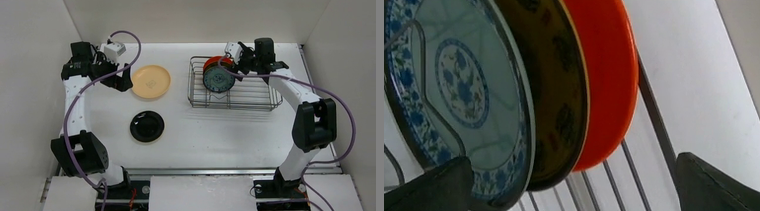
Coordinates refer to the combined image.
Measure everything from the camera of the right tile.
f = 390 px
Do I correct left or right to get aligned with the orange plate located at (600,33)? Should be right.
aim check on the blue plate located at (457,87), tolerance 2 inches no
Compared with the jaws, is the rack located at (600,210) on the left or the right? Right, as far as I can tell.
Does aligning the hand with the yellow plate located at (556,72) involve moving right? no
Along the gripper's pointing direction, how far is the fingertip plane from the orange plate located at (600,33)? Approximately 7.7 centimeters.
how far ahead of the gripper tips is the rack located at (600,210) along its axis 7.2 centimeters ahead.
